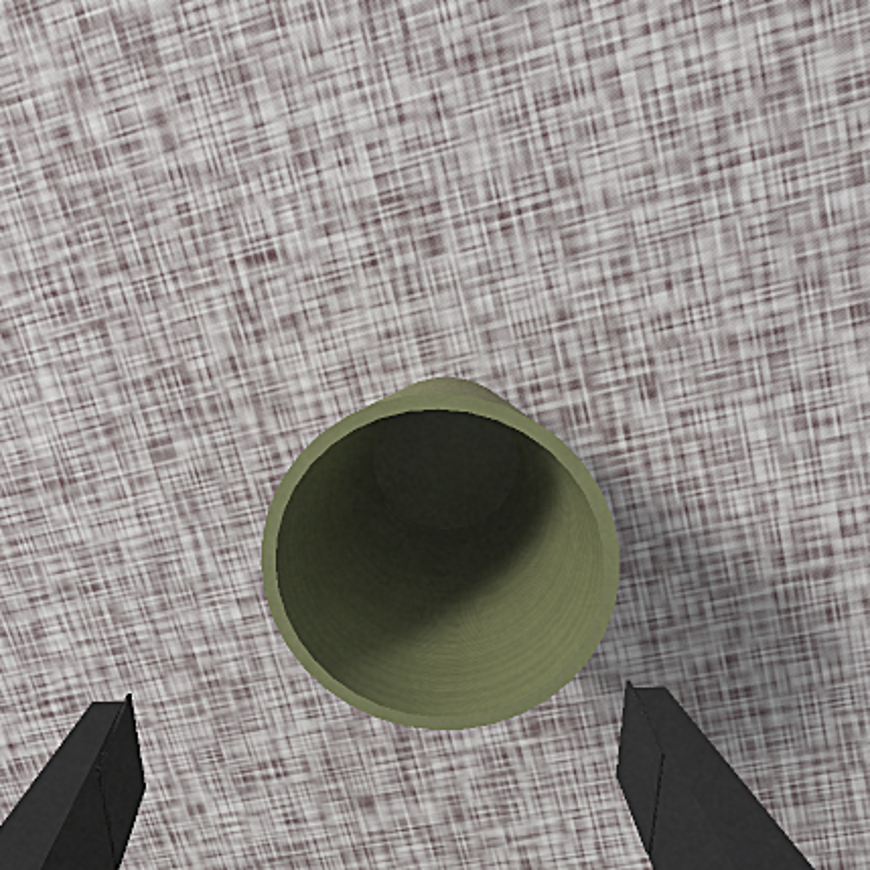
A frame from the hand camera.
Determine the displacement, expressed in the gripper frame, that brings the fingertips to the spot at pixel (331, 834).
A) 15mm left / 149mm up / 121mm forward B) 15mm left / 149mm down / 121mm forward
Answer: B) 15mm left / 149mm down / 121mm forward
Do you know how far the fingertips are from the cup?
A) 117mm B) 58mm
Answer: A) 117mm
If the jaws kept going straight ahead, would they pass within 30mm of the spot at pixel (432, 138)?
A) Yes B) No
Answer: B) No
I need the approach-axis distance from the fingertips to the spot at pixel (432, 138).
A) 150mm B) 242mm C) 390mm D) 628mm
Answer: A) 150mm
